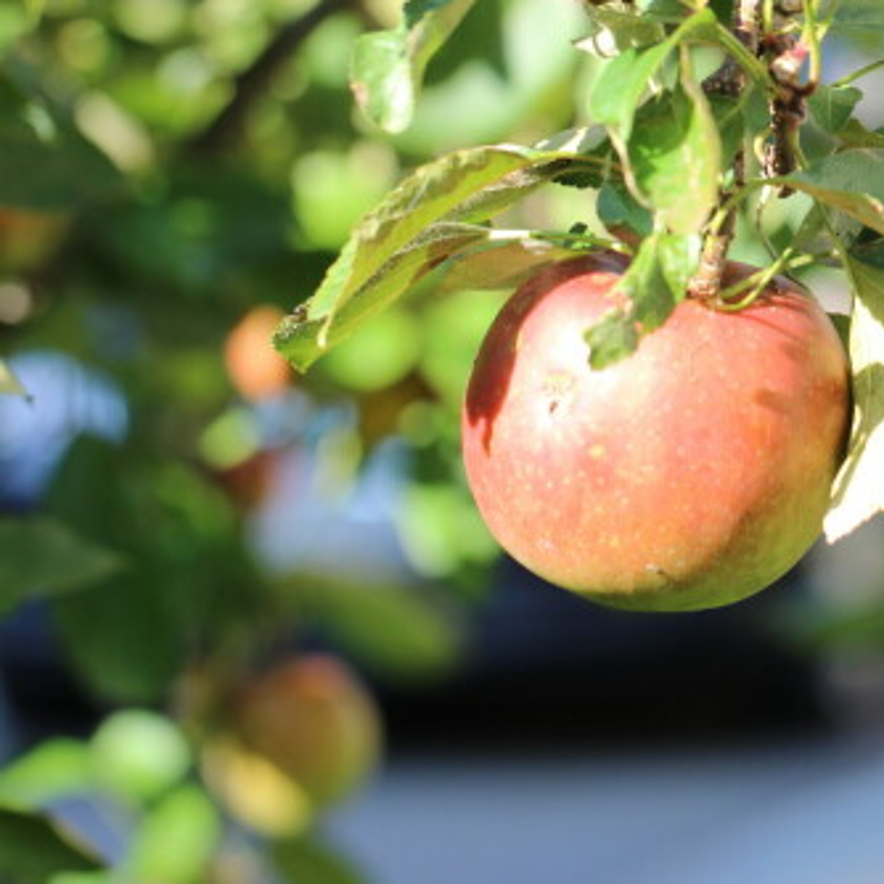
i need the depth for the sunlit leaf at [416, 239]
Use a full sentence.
From where the picture was taken, the sunlit leaf at [416, 239] is about 50.2 centimetres away.

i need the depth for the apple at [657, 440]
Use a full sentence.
From where the picture was taken, the apple at [657, 440] is about 49.7 centimetres away.

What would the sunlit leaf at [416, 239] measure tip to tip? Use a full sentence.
The physical length of the sunlit leaf at [416, 239] comes to roughly 6.2 centimetres.

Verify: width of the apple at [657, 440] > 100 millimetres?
No

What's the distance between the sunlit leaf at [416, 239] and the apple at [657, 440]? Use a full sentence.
A string stretched from the sunlit leaf at [416, 239] to the apple at [657, 440] would measure 5.7 centimetres.

